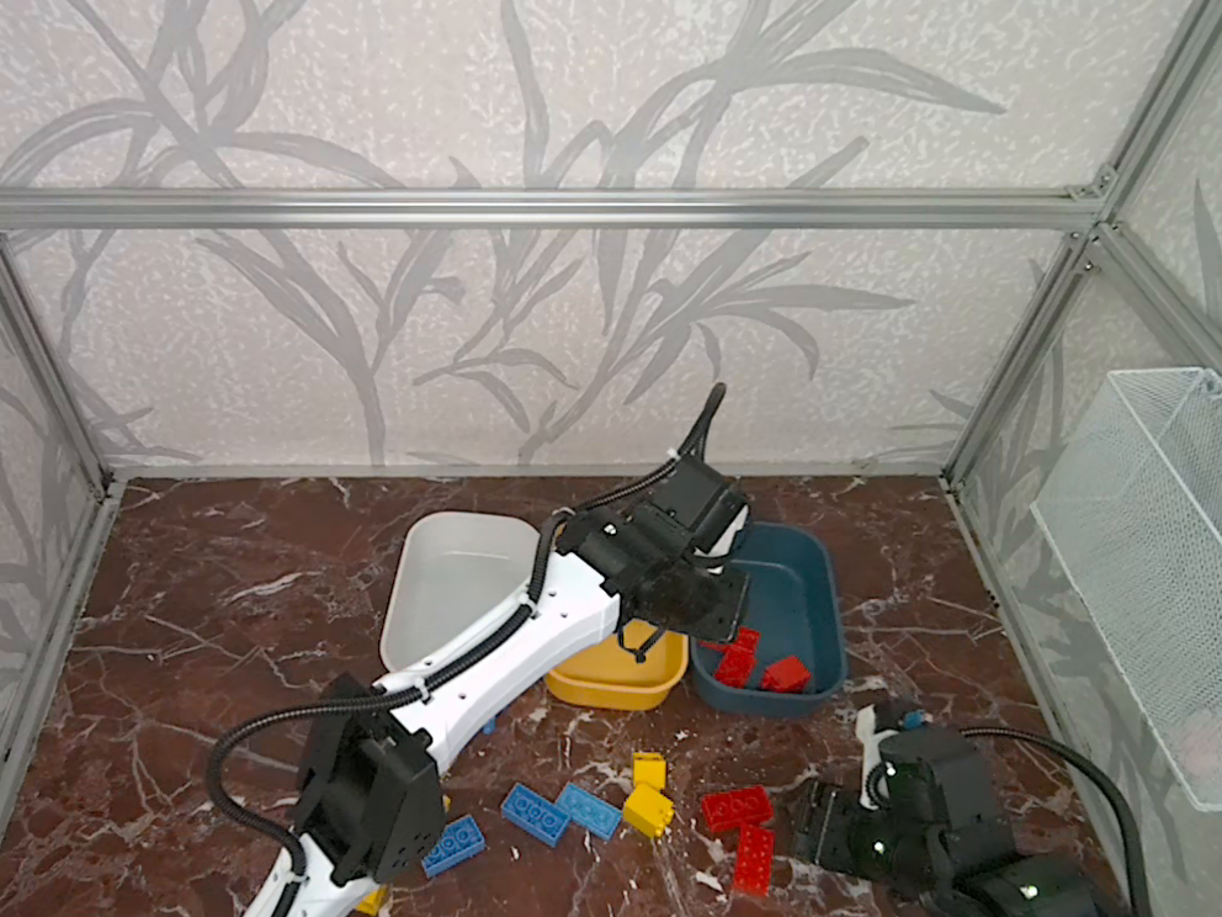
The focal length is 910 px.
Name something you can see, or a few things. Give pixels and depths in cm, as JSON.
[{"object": "blue brick", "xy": [531, 811], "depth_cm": 90.7}, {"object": "blue brick", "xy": [577, 804], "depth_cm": 93.0}, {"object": "red small brick", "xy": [789, 674], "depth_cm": 98.8}, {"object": "red brick wide", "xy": [750, 806], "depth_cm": 91.0}, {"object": "red brick upright", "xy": [756, 858], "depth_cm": 87.4}, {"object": "yellow brick", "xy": [647, 806], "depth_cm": 90.3}]
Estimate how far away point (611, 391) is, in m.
1.183
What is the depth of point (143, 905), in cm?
86.9
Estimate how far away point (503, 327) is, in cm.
110.5
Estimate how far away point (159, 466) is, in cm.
126.7
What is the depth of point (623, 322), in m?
1.103
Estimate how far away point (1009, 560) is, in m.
1.179
